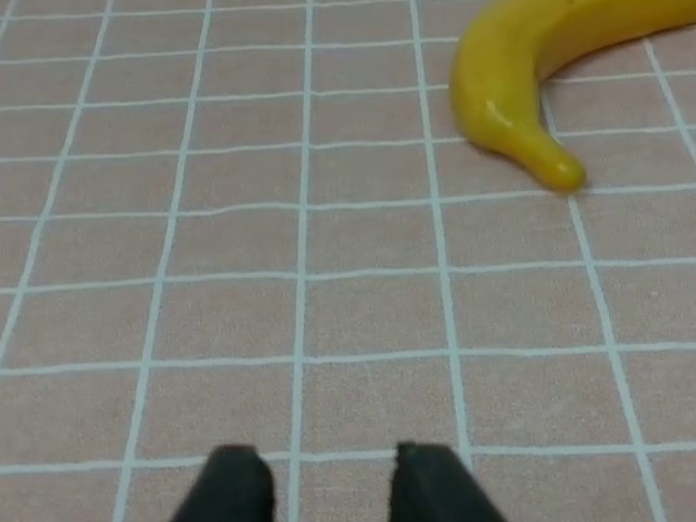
Prompt: What's the length of the vector from the surface at (288, 17) to the surface at (64, 331)? Answer in inches.
Response: 8.0

Prompt: What's the length of the vector from the surface at (178, 286) to the surface at (211, 309)? Answer in inches.
Response: 0.6

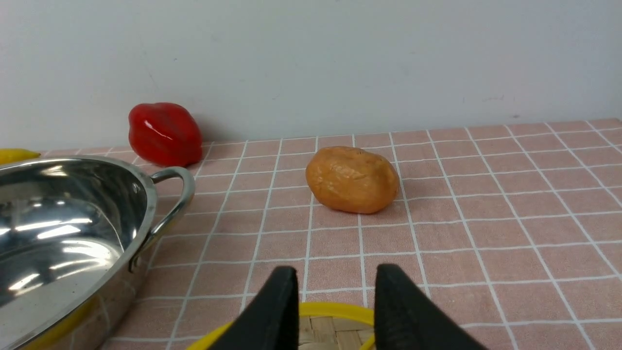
Prompt: What's the length of the vector from the surface at (223, 18) to the surface at (228, 287)? Answer in inches.
Response: 11.6

Prompt: What's the length of the vector from the surface at (224, 134) to the surface at (448, 174)? Answer in inches.
Response: 11.4

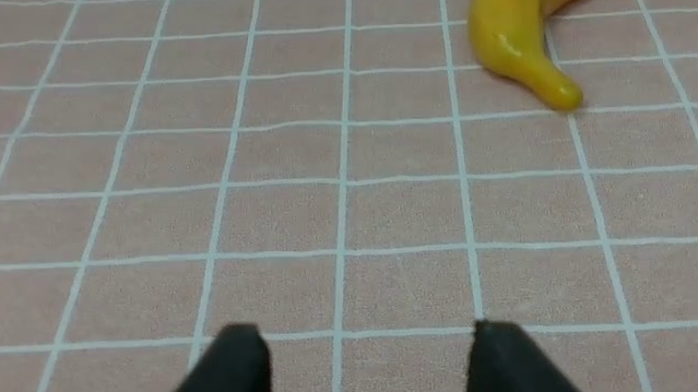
Prompt: What's the length of the vector from the surface at (302, 359) to the surface at (314, 288)? Answer in inches.
Response: 1.2

Prompt: What's the length of the vector from the surface at (292, 361) to the surface at (336, 138)? Answer in inches.
Response: 4.4

